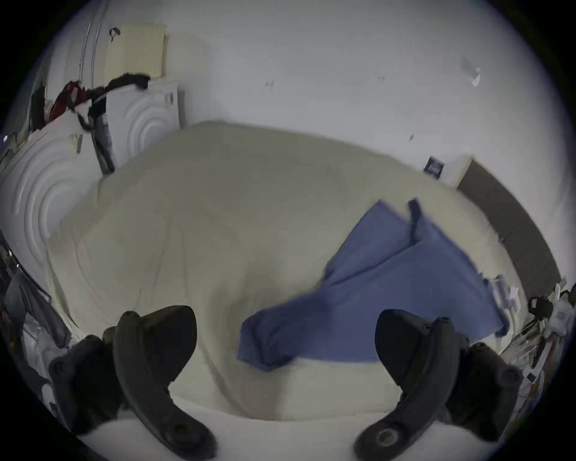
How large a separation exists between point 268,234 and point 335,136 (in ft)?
3.112

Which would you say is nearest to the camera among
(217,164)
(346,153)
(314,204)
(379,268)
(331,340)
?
(331,340)

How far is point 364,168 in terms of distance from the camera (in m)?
0.609

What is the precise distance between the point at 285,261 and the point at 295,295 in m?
0.059

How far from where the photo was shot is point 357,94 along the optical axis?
737 millimetres

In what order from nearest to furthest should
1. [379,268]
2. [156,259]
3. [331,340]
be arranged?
1. [331,340]
2. [156,259]
3. [379,268]

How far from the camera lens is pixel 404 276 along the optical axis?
0.275 metres

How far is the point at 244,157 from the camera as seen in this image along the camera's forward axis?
0.499 metres

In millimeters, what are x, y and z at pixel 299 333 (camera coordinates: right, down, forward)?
(15, 134, 196)

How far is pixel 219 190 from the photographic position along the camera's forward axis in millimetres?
368

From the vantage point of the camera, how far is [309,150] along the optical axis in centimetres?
63.4

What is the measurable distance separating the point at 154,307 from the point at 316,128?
112.3 cm

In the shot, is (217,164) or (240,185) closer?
(240,185)

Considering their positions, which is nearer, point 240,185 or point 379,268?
point 379,268

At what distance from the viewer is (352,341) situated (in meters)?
0.194

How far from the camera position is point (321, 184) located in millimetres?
444

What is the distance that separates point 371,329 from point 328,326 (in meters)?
0.069

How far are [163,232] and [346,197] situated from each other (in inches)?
16.88

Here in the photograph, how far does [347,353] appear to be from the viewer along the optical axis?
0.182 meters

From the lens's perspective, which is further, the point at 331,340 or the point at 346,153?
the point at 346,153

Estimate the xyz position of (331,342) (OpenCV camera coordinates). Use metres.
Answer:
(0.057, 0.149, 0.191)

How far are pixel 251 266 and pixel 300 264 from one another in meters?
0.078

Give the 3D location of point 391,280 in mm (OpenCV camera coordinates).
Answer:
(188, 90, 266)
